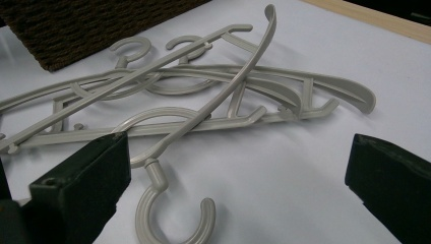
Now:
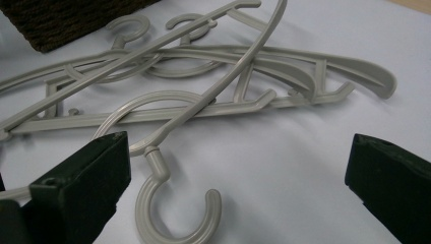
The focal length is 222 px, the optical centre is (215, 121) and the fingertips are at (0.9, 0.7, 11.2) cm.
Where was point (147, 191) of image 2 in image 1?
[146, 201]
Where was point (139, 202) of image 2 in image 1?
[139, 211]
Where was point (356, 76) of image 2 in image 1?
[340, 93]
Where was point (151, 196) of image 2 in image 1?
[150, 205]
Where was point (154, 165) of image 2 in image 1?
[153, 175]
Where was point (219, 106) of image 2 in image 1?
[214, 121]
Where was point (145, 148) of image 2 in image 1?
[146, 160]
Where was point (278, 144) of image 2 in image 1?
[269, 156]
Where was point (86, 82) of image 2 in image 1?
[92, 100]
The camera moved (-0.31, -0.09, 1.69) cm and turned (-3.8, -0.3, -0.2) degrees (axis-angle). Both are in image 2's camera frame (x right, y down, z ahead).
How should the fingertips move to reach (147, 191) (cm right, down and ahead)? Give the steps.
Match in image 1: (146, 201)
Lens distortion: small
With the camera's turn undone = (146, 201) rotated by (3.8, 0.3, 0.2) degrees = (148, 184)
Parallax in y = 184 - 191 = -7 px, too small to triangulate
Depth ≈ 17.4 cm
Right of the camera = (x - centre x) × depth / focal length = (147 - 215) × 17.4 / 222 = -5.3 cm
Down from the camera = (y - centre y) × depth / focal length = (191 - 121) × 17.4 / 222 = 5.5 cm
From the fingertips = (right, down, depth) - fingertips = (-5.3, 5.5, 17.4) - (0.9, 0.7, 11.2) = (-6.2, 4.8, 6.2) cm
Between the fingers? no
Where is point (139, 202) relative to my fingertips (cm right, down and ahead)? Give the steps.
Match in image 1: (139, 211)
Lens distortion: small
With the camera's turn undone = (139, 211) rotated by (3.8, 0.3, 0.2) degrees = (142, 194)
Parallax in y = 194 - 202 = -8 px, too small to triangulate
Depth ≈ 17.0 cm
Right of the camera = (x - centre x) × depth / focal length = (139 - 215) × 17.0 / 222 = -5.8 cm
Down from the camera = (y - centre y) × depth / focal length = (202 - 121) × 17.0 / 222 = 6.2 cm
From the fingertips = (right, down, depth) - fingertips = (-5.8, 6.2, 17.0) - (0.9, 0.7, 11.2) = (-6.7, 5.5, 5.8) cm
Between the fingers? no
